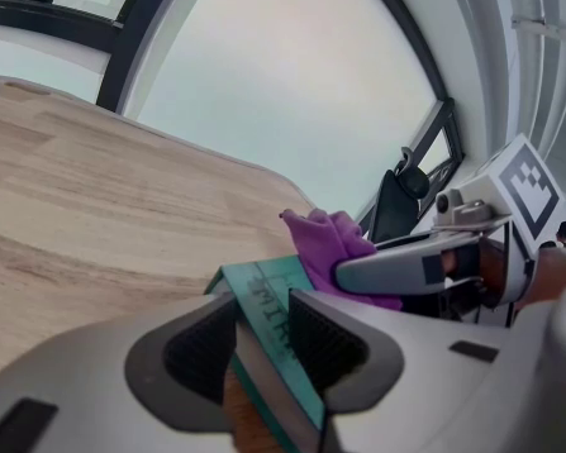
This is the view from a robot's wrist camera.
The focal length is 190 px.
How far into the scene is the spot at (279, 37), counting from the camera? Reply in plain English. In camera coordinates, the spot at (279, 37) has a depth of 520 millimetres.
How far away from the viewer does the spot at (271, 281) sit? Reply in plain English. The camera is separated from the spot at (271, 281) by 126 millimetres.
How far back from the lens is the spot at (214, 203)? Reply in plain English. Measured from the camera, the spot at (214, 203) is 226 millimetres away.
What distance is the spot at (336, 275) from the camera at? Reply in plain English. The range from the camera to the spot at (336, 275) is 146 millimetres.
